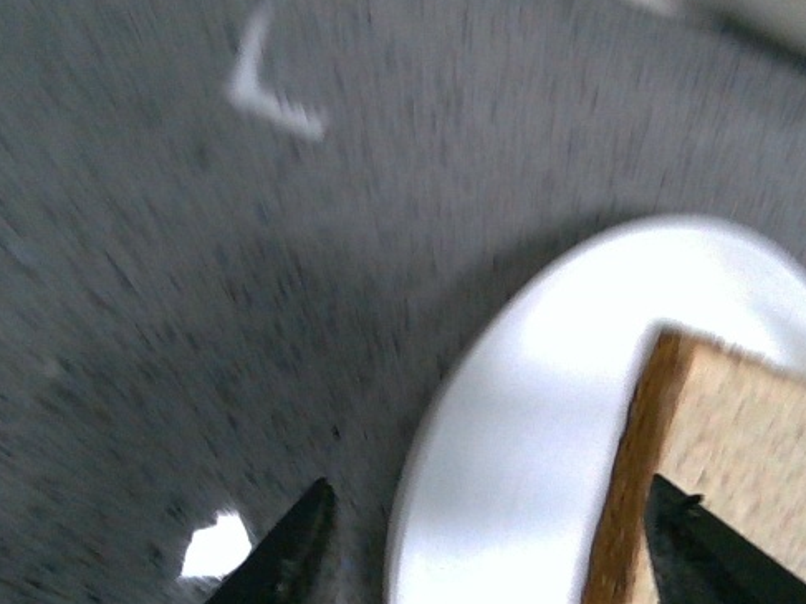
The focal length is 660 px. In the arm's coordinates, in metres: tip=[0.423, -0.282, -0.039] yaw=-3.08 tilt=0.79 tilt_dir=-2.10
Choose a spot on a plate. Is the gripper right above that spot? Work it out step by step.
Plate: at (502, 454)
Going straight down, the gripper lands at: (335, 480)
Gap right in the image ≈ 0.041 m
Gap up in the image ≈ 0.008 m
Image right, in the arm's axes = (cos(yaw), sin(yaw)) = (cos(-3.08), sin(-3.08)) = (-0.998, -0.062)
Image up, in the arm's axes = (-sin(yaw), cos(yaw)) = (0.062, -0.998)
Move = gap right × image right + gap up × image up = 0.041 × (-0.998, -0.062) + 0.008 × (0.062, -0.998) = (-0.040, -0.011) m
New position = tip + move = (0.423, -0.282) + (-0.040, -0.011) = (0.383, -0.293) m
Length of the move = √((-0.040)² + (-0.011)²) = 0.041 m
Lined up (within 0.02 m)? 0.041 ≥ 0.02, so no
